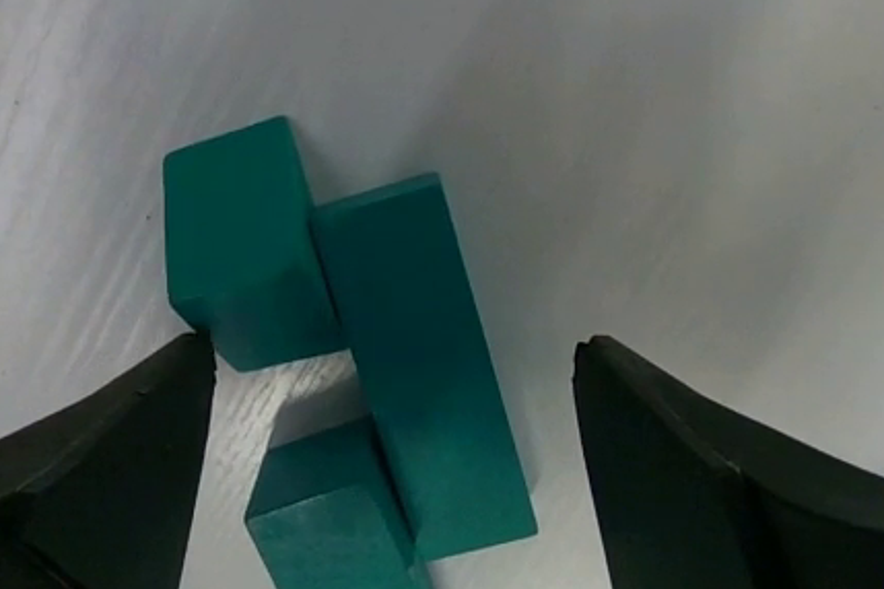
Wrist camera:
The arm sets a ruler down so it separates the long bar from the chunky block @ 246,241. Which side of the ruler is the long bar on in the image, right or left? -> right
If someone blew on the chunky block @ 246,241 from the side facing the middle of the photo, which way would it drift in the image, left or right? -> left
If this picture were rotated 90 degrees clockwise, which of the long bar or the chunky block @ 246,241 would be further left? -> the long bar
